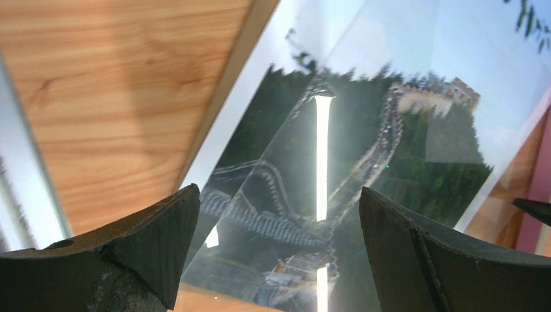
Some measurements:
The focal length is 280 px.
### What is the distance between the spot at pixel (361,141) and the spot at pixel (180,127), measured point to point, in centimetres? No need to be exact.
15 cm

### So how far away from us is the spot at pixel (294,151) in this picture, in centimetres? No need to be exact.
24 cm

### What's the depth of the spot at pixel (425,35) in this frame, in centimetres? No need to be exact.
24 cm

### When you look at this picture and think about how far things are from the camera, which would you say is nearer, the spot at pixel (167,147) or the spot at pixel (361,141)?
the spot at pixel (167,147)

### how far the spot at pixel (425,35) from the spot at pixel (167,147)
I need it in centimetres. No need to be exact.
23 cm

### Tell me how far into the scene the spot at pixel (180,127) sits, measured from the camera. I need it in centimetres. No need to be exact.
21 cm

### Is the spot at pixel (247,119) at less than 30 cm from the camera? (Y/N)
Y

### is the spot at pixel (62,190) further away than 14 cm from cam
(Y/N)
Y

